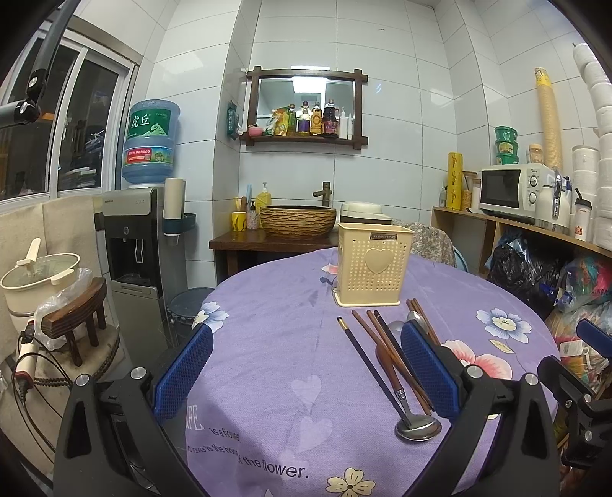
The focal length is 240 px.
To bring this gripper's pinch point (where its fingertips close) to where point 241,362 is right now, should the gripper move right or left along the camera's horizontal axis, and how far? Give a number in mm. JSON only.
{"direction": "left", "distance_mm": 86}

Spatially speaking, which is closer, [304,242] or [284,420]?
[284,420]

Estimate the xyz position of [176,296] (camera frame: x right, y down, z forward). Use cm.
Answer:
(-62.2, 18.8, 99.0)

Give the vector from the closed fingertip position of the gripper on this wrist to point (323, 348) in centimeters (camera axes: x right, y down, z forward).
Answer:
(2.4, 9.7, 18.9)

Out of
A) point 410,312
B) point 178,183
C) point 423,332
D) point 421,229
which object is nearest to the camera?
point 423,332

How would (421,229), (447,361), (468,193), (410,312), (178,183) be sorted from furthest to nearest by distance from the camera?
(468,193) > (421,229) > (178,183) > (410,312) > (447,361)

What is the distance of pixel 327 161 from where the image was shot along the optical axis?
135.5 centimetres

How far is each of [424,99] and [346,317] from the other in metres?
1.62

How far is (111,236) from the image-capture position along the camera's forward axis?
2.535 feet

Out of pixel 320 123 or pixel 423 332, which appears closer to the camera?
pixel 423 332

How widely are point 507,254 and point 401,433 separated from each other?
2.958 ft

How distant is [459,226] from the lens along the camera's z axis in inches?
53.01

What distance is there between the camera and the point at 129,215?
75.0 cm

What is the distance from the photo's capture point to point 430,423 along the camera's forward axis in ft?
0.55

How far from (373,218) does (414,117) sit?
942mm

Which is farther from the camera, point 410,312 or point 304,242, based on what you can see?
point 304,242

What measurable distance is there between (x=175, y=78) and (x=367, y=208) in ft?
4.02

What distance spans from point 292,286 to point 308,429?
0.36m

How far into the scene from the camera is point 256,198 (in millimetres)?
1342

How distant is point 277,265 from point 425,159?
1288mm

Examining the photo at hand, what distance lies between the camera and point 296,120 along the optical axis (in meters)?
1.22

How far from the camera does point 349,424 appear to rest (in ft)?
0.62

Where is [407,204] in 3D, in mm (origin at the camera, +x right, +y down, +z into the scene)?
(663, -343, 1414)

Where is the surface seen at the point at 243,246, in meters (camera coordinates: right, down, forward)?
(-0.278, -0.044, 1.013)

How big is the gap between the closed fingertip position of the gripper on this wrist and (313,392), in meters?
0.16

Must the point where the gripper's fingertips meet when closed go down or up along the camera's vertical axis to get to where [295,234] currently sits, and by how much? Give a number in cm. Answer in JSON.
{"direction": "up", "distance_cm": 13.2}

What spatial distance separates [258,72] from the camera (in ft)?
3.79
